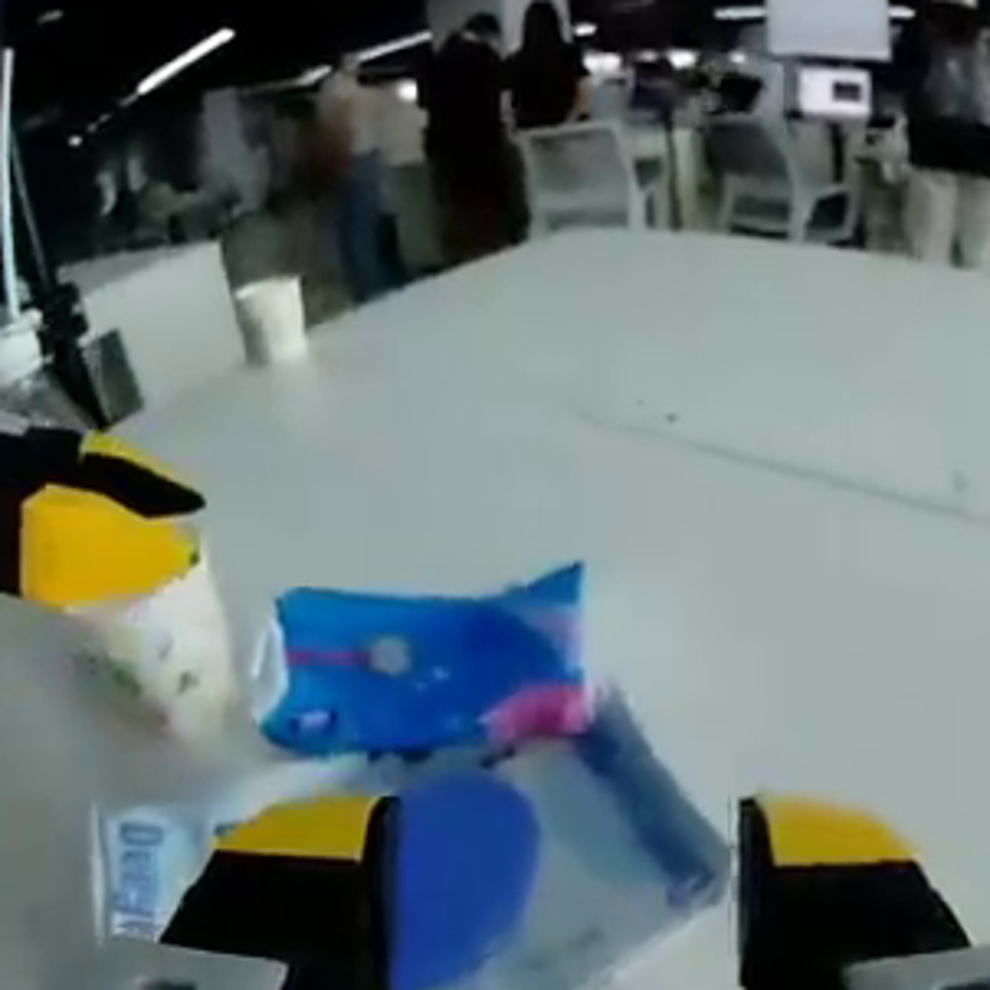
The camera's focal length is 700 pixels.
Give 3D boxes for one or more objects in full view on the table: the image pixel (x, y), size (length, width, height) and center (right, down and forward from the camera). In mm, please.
clear blue plastic package: [336, 670], [134, 58, 41], [-31, 72, 264] mm

